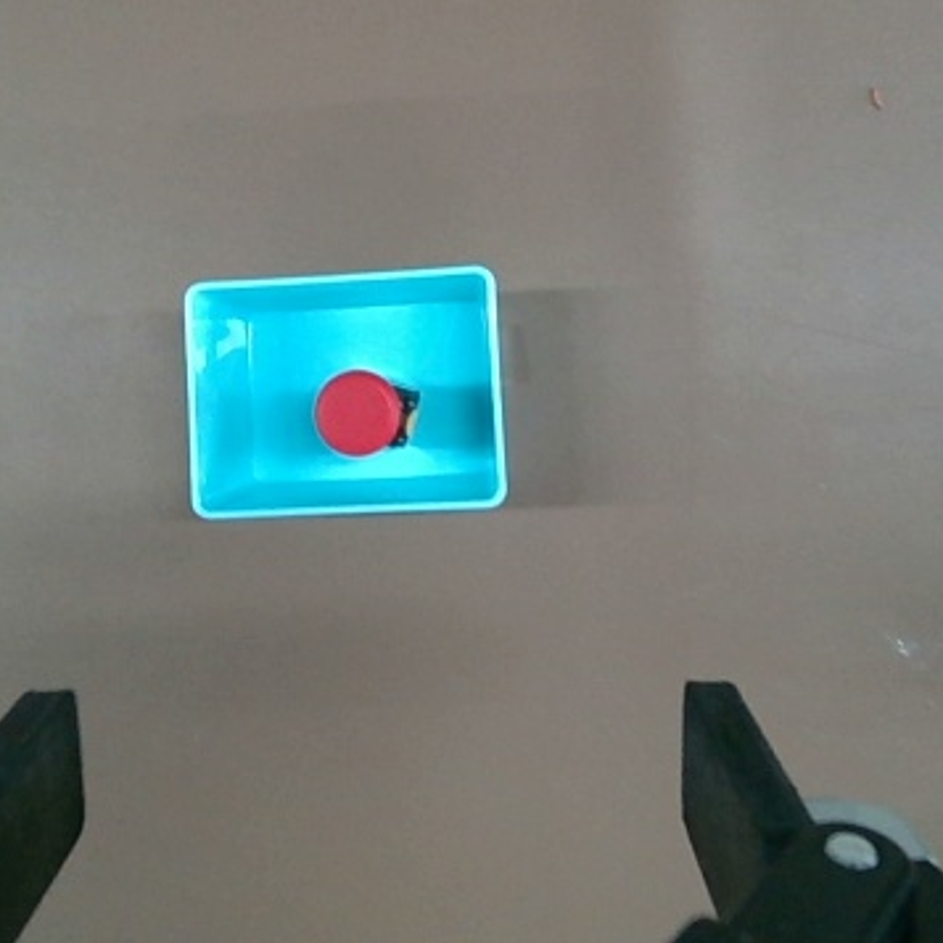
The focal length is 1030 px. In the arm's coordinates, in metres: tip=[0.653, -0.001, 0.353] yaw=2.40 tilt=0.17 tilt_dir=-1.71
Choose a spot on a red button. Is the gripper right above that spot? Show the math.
Red button: at (357, 416)
Going straight down, the gripper lands at: (496, 498)
Error right in the image: about -0.060 m
Error up in the image: about 0.037 m
Image right, in the arm's axes = (cos(yaw), sin(yaw)) = (cos(2.40), sin(2.40)) = (-0.737, 0.675)
Image up, in the arm's axes = (-sin(yaw), cos(yaw)) = (-0.675, -0.737)
Move = error right * image right + error up * image up = -0.060 * (-0.737, 0.675) + 0.037 * (-0.675, -0.737) = (0.019, -0.068) m
Goal = tip + move = (0.653, -0.001) + (0.019, -0.068) = (0.672, -0.069) m
Length of the move = sqrt(0.019^2 + (-0.068)^2) = 0.071 m
Lined up (within 0.02 m)? 0.071 >= 0.02, so no
